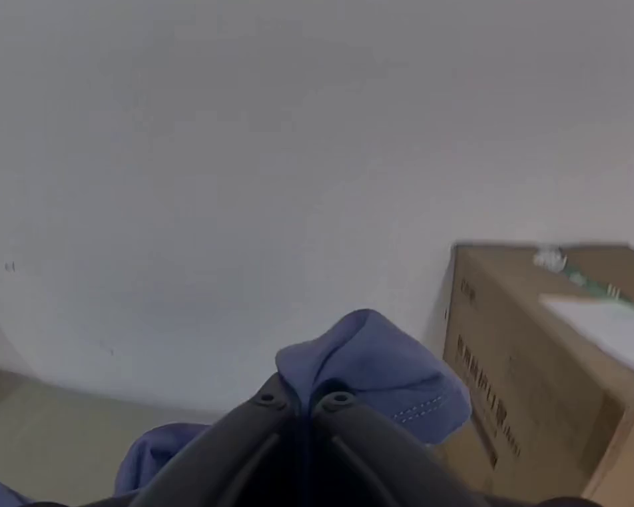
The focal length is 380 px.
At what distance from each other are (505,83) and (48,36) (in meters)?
1.158

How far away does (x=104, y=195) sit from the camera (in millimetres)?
836

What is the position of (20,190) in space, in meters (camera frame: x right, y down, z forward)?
(-0.828, -0.159, 0.838)

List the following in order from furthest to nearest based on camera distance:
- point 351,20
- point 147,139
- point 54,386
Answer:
point 54,386, point 147,139, point 351,20

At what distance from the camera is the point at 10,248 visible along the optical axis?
88.8cm

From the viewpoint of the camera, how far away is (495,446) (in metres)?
0.568

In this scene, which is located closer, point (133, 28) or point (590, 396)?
point (590, 396)

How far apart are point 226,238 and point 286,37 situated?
0.474 metres

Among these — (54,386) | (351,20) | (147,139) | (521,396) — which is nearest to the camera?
(521,396)

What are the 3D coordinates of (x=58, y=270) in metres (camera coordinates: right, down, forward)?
(-0.717, 0.063, 0.899)

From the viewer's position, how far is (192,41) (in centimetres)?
73.2

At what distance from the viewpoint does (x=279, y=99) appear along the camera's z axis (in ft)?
2.517

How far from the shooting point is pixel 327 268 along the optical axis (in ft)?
2.860

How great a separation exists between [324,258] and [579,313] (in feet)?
1.791

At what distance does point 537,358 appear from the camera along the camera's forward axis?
0.467 meters

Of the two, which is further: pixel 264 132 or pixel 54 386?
pixel 54 386

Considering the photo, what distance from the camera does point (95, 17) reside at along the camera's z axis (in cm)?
70.9

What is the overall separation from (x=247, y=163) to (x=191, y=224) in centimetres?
19.6

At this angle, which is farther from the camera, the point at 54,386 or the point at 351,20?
the point at 54,386

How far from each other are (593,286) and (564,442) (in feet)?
1.073

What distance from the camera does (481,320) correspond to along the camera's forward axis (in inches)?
27.04

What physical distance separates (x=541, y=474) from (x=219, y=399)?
2.694 feet

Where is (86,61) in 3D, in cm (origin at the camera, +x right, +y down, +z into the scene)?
(-57.2, -46.5, 74.2)
